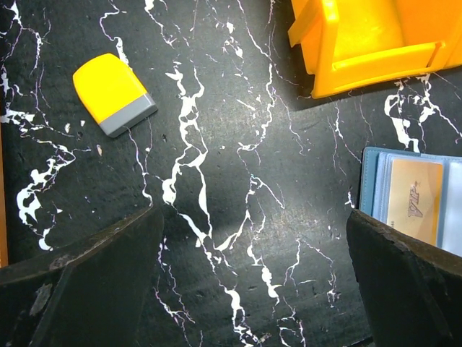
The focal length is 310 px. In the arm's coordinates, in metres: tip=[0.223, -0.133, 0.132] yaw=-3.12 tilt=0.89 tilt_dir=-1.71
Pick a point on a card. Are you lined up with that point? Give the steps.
Card: pixel (416, 175)
Spot straight below the gripper: (227, 197)
Offset right in the picture ≈ 0.171 m
Offset up in the picture ≈ 0.018 m
Picture right, in the arm's axes = (cos(yaw), sin(yaw)) = (cos(-3.12), sin(-3.12)) = (-1.000, -0.022)
Picture up, in the arm's axes = (-sin(yaw), cos(yaw)) = (0.022, -1.000)
Move = offset right · picture right + offset up · picture up = 0.171 · (-1.000, -0.022) + 0.018 · (0.022, -1.000) = (-0.171, -0.022) m
New position = tip + move = (0.223, -0.133) + (-0.171, -0.022) = (0.052, -0.155) m
Distance to move = √((-0.171)² + (-0.022)²) = 0.172 m
Lined up (within 0.02 m)? 0.172 ≥ 0.02, so no
